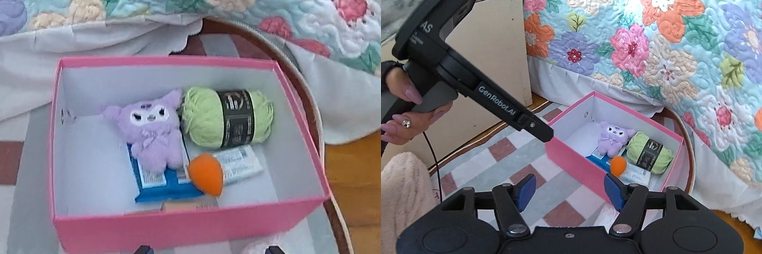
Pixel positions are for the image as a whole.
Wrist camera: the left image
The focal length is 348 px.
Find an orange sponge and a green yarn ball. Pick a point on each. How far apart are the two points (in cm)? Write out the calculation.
Orange sponge: at (207, 174), depth ≈ 40.5 cm
Green yarn ball: at (226, 116), depth ≈ 43.6 cm
Offset across the image ≈ 7.7 cm
Depth offset = 43.6 - 40.5 = 3.1 cm
Straight-line distance = √(offset across the image² + depth offset²) = √(7.7² + 3.1²) = 8.3 cm
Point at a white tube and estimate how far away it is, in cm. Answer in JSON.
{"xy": [242, 165], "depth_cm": 45.7}
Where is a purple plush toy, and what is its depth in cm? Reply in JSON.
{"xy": [152, 135], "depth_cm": 41.1}
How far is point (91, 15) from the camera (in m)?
0.401
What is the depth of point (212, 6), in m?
0.406
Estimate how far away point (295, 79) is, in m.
0.473
